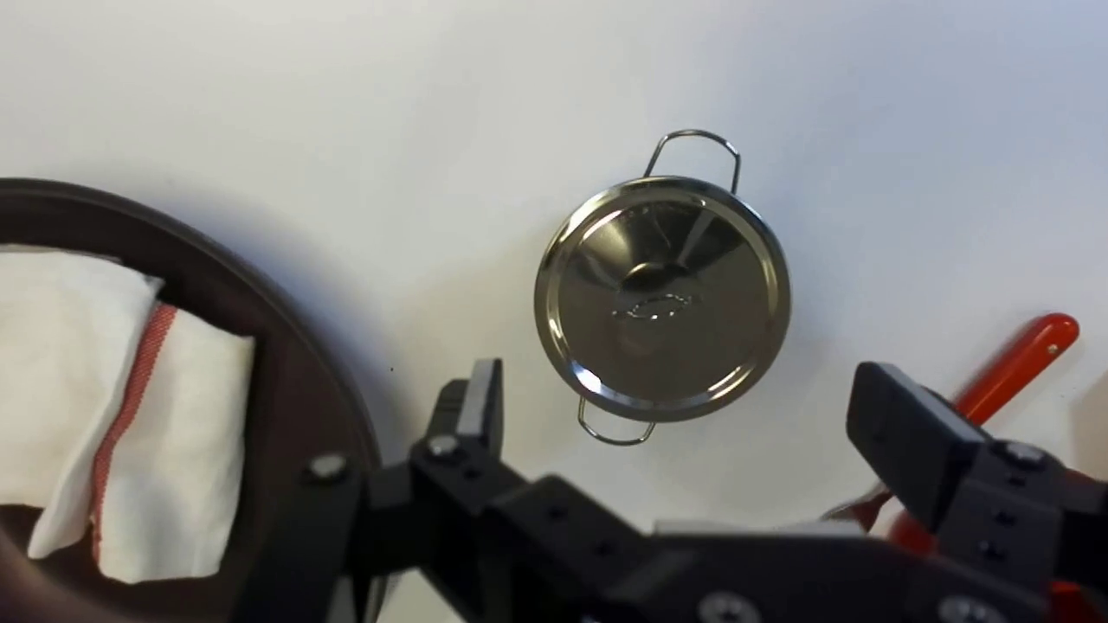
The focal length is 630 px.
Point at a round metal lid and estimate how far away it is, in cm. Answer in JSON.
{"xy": [663, 273], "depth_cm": 25.8}
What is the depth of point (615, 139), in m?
0.302
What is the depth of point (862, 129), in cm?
28.9
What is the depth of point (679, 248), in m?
0.255
